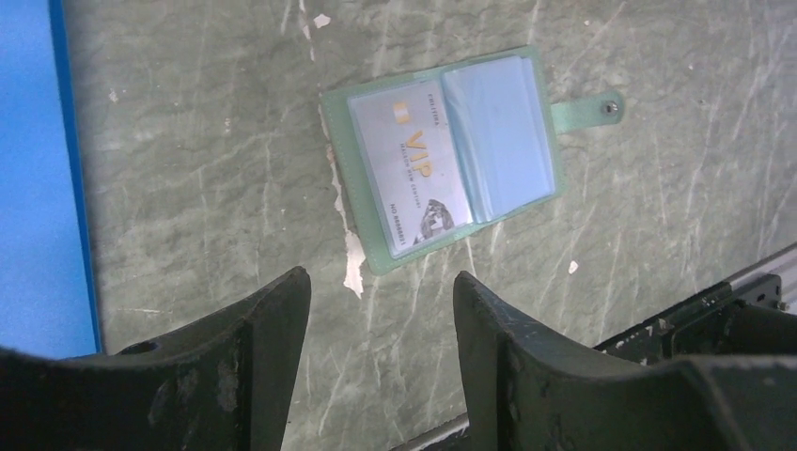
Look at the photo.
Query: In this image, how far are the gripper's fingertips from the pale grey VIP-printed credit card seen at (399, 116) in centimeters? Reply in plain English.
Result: 11.3 cm from the fingertips.
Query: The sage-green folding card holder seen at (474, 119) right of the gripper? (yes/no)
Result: yes
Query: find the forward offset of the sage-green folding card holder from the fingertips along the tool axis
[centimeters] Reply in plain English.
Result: That'd be 12.4 cm.
